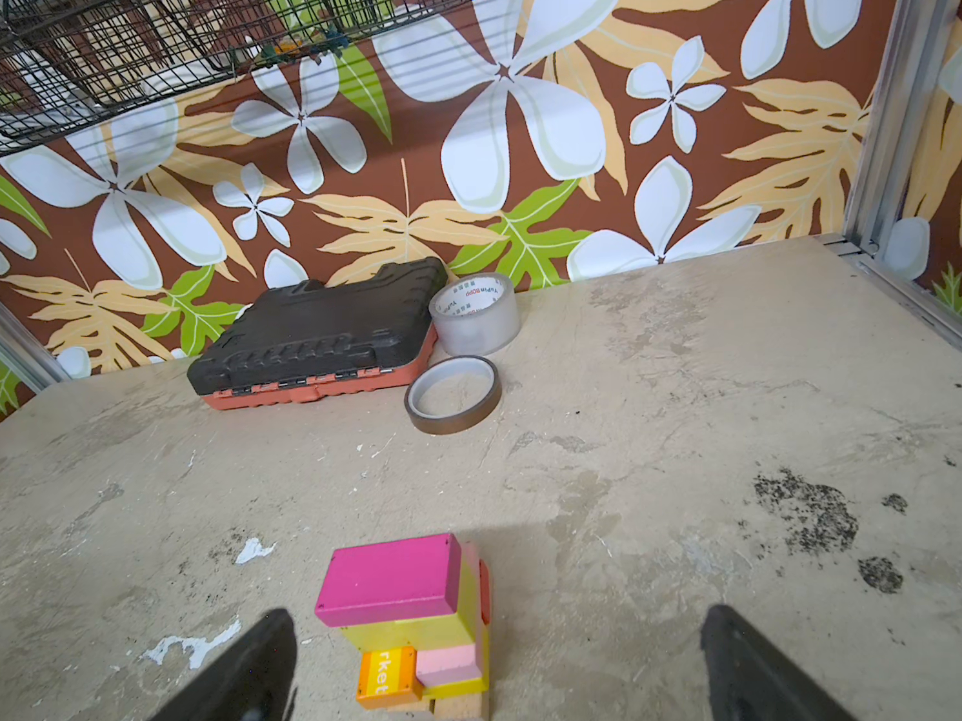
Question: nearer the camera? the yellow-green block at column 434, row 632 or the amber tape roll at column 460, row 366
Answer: The yellow-green block

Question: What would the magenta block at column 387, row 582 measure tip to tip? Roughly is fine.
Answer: 6 cm

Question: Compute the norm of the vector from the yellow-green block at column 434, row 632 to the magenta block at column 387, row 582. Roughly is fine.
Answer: 3 cm

